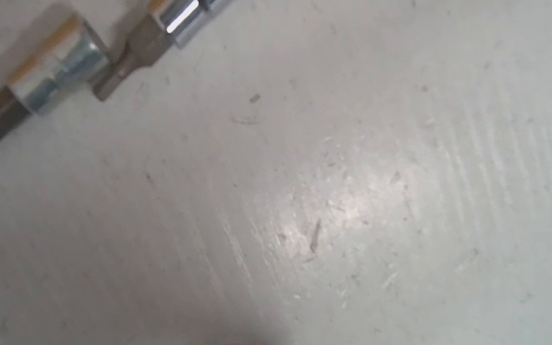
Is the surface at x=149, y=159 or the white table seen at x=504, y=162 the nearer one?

The surface at x=149, y=159

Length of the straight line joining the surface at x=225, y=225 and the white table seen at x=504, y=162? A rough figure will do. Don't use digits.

Three inches

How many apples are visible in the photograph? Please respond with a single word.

Zero

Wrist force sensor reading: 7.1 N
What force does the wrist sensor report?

7.1 N

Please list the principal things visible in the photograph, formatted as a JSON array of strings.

["metal socket-like cylinder", "metal driver bit", "scuffed pale surface"]

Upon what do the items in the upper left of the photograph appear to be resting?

A scuffed, pale surface

